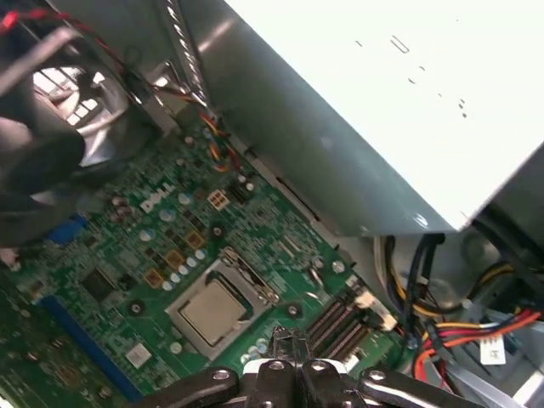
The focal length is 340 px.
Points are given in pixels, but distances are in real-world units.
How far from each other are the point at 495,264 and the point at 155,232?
246 millimetres

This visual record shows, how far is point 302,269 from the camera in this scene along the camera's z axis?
0.237 m

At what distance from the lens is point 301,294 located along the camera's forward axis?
235 mm

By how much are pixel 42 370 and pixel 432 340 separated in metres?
0.218

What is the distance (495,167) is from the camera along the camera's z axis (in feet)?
0.329

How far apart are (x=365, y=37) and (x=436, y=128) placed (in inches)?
1.39

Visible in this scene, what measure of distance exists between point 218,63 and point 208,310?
15.3 cm

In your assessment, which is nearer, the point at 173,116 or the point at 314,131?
the point at 314,131

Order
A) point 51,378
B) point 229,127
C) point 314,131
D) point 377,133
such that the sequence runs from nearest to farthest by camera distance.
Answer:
point 377,133
point 314,131
point 51,378
point 229,127

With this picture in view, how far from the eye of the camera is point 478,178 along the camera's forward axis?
100 mm

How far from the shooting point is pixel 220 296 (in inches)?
8.88

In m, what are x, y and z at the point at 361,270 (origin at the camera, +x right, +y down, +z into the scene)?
(0.066, 0.046, 0.248)

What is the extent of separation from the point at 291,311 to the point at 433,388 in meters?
0.148

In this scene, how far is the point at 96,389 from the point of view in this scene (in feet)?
0.643

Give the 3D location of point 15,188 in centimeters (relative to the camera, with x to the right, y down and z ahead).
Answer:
(-10.2, -0.8, 13.2)

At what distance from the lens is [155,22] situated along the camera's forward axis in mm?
171

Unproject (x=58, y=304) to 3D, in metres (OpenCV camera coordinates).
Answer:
(-0.144, 0.065, 0.224)

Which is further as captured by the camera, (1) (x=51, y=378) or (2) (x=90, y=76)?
(1) (x=51, y=378)

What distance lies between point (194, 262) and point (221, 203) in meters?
0.044

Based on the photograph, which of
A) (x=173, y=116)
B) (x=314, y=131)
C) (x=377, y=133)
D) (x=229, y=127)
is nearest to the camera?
(x=377, y=133)

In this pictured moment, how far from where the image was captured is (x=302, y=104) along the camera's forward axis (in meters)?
0.117

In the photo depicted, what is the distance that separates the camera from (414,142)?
100 mm

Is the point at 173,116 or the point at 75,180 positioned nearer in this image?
the point at 75,180
